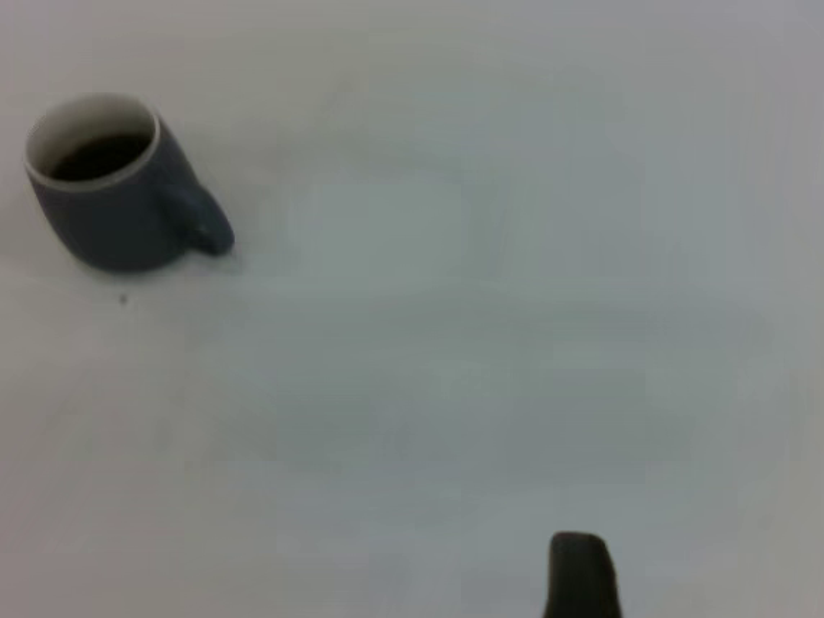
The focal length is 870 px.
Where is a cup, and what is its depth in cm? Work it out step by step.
Position in the image: (114, 203)
Endpoints: (56, 235), (183, 152)
Size in the image = sqrt((183 - 56)**2 + (235 - 152)**2) = 152 px
Real size ~ 9.7 cm
Depth = focal length * real size / size in the image = 870 * 9.7 / 152 = 55.5 cm
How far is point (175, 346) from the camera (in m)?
0.550
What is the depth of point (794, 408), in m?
0.530
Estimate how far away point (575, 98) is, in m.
0.659
